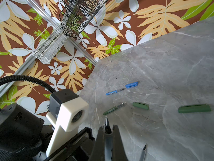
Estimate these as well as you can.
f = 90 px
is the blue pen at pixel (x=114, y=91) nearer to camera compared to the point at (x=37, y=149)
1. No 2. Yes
1
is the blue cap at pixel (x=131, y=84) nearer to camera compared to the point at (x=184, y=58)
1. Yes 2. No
2
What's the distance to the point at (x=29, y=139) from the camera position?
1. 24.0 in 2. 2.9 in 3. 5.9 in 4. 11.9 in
3
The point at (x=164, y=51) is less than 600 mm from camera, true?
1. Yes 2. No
1
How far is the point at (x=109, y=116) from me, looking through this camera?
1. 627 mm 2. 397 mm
2
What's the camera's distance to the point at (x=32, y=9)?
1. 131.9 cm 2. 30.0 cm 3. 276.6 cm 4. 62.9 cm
4
